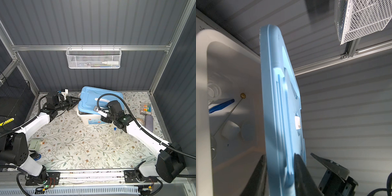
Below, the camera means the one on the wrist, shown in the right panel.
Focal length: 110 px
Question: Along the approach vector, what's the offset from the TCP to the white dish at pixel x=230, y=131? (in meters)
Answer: 0.170 meters

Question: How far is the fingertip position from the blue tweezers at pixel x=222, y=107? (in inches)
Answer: 10.7 inches

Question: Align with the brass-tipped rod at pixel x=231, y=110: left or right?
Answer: Left

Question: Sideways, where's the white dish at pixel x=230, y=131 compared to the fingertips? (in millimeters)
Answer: Left 133 millimeters

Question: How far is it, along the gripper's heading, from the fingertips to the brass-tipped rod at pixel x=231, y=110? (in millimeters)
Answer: 232 millimeters

